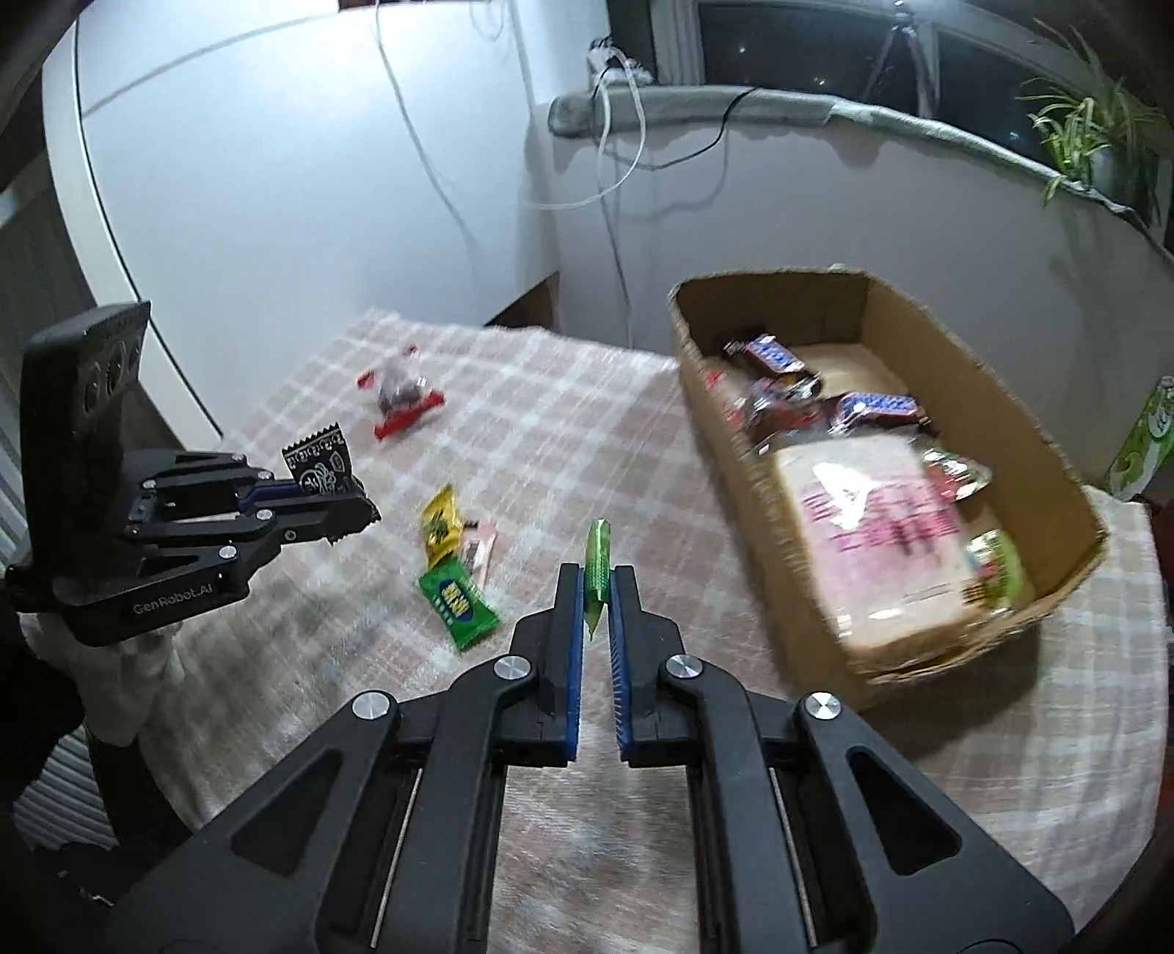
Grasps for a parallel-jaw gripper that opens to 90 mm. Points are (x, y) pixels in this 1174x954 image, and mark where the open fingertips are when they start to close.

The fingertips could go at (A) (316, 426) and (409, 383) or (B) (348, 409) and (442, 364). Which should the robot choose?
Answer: B

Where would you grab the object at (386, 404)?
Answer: [[371, 415], [440, 379]]

